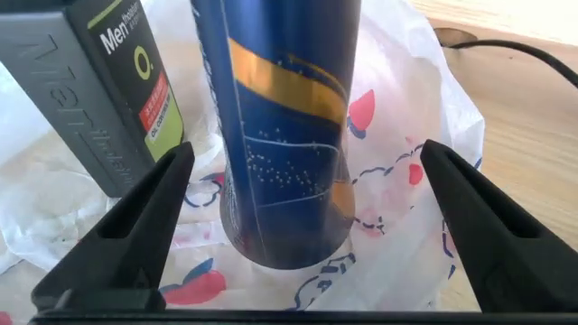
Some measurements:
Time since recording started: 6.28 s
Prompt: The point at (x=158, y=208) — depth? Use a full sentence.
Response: The point at (x=158, y=208) lies at roughly 86 mm from the camera.

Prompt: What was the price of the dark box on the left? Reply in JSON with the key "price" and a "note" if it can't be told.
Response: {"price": null, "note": "The price can't be told from the photo."}

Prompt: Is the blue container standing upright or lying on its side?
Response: The blue container is standing upright.

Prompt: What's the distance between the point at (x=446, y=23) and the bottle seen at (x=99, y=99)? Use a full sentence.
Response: The actual distance between the point at (x=446, y=23) and the bottle seen at (x=99, y=99) is close to 292 mm.

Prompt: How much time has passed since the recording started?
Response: 6.28 seconds have passed since the recording started.

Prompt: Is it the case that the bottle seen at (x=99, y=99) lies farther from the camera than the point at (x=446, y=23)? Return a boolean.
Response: False

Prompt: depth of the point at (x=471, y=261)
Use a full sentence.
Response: The camera sees the point at (x=471, y=261) at a depth of 88 mm.

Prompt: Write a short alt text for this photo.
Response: Gripper near blue container and dark box

